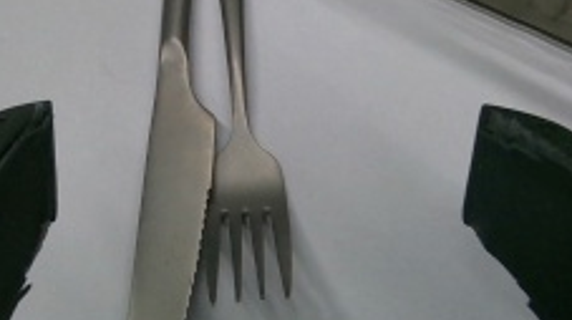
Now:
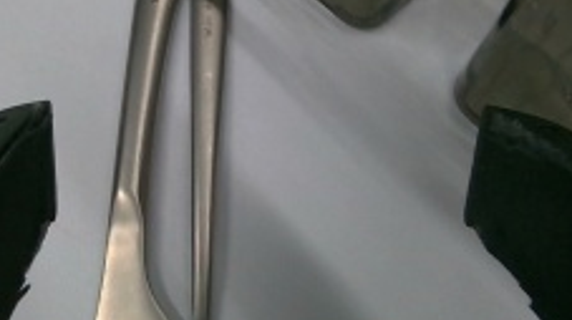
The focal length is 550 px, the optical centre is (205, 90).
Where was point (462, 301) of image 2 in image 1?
[451, 96]
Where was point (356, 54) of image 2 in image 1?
out of view
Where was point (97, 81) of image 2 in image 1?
out of view
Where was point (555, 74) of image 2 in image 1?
out of view
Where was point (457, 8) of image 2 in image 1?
out of view
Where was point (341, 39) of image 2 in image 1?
out of view
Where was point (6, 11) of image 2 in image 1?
out of view
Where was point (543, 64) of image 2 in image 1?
out of view
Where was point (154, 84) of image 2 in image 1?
out of view
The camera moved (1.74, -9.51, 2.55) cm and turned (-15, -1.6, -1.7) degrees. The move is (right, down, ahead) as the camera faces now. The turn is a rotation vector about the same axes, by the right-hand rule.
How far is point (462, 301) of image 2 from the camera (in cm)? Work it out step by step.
Same point in image 1: (451, 96)
Lens distortion: small
Without the rotation = (451, 96) rotated by (15, 1.6, 1.7) degrees = (480, -44)
Parallax in y = -44 - 301 = -345 px
Pixels from centre = -44 - 90 = -134 px
Depth = (focal length * move down - pixels from centre * move ahead) / parallax = (550 * (-9.51) - (-134) * 2.55) / (-345) = (-5230.5 - (-341.7)) / (-345) = -4888.8 / (-345) = 14.2 cm
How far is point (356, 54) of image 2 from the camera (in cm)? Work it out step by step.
Same point in image 1: out of view, so can't triangulate
Depth by eye: about 17.6 cm
